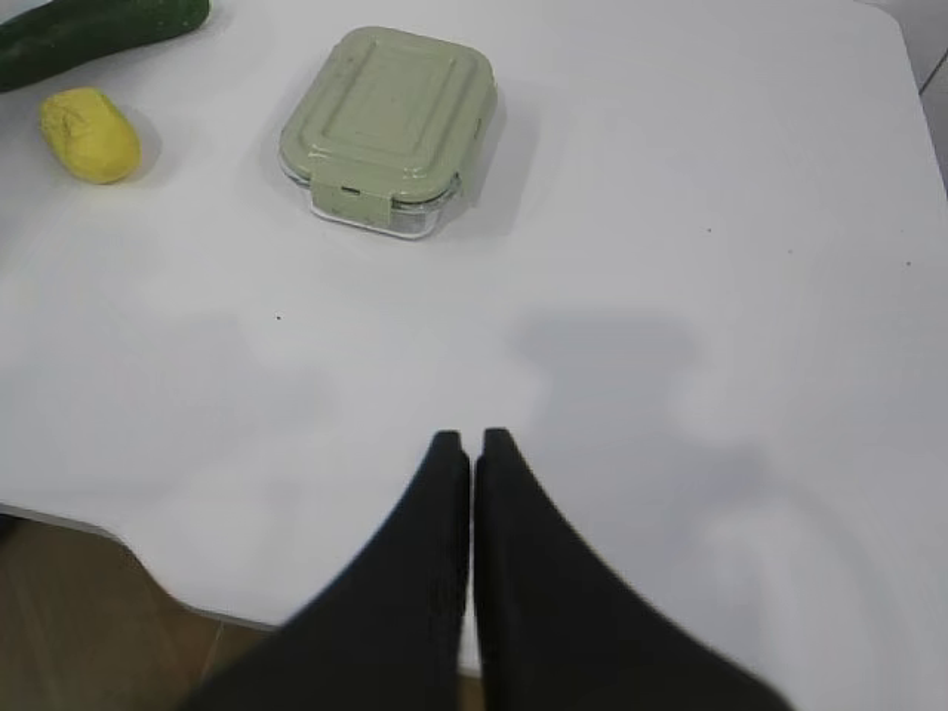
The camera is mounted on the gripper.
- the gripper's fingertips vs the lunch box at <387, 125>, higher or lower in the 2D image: Lower
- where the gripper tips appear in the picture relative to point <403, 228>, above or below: Below
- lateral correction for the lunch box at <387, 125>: Left
